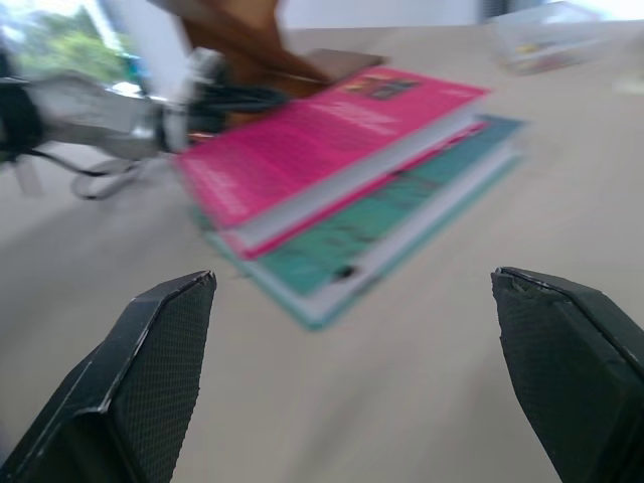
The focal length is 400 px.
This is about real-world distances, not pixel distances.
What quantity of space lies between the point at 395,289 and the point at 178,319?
193 mm

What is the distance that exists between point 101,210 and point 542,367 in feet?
1.53

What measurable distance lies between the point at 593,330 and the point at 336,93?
36.3 centimetres

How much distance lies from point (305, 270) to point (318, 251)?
19 mm

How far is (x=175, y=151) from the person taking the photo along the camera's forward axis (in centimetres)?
40.6

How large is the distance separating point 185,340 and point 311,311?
6.65 inches

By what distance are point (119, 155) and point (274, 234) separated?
0.24 meters

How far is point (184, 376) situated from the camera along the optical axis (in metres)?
0.08

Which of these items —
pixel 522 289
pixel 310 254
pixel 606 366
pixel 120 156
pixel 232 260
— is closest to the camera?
pixel 606 366

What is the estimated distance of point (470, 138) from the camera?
31.5cm

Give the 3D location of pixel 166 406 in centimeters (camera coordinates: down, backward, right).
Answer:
(2.9, -6.9, -2.6)

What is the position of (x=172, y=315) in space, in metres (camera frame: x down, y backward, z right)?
(0.014, -0.075, -0.027)

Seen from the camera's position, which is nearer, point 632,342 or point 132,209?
point 632,342

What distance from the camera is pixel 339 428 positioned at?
0.18 m

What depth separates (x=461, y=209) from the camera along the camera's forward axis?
11.65 inches

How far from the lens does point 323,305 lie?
242mm

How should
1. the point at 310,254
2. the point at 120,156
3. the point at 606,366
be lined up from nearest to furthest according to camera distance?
the point at 606,366 < the point at 310,254 < the point at 120,156

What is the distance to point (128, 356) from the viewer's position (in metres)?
0.06

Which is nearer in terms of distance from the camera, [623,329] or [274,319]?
[623,329]

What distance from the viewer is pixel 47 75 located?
0.36 meters

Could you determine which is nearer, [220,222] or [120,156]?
[220,222]

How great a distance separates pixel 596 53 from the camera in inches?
17.02

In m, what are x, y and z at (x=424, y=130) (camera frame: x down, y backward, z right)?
(-0.084, -0.299, 0.082)
